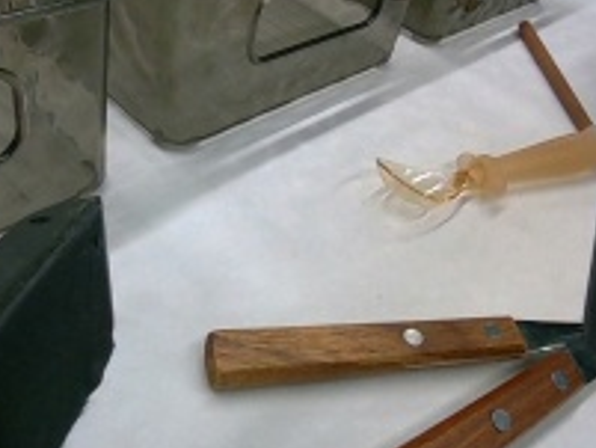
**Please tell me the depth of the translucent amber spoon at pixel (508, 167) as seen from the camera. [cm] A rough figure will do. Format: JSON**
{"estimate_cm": 27}

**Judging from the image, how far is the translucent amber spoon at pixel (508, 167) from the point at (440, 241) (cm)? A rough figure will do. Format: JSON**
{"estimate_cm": 5}

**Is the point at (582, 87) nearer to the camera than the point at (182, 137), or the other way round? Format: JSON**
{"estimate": "point at (182, 137)"}

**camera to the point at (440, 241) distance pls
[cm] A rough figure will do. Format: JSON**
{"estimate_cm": 25}

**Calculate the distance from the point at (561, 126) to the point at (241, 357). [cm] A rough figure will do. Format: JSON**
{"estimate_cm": 23}

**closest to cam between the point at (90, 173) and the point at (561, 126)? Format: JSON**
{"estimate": "point at (90, 173)"}

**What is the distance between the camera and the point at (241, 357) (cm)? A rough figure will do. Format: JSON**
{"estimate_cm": 18}

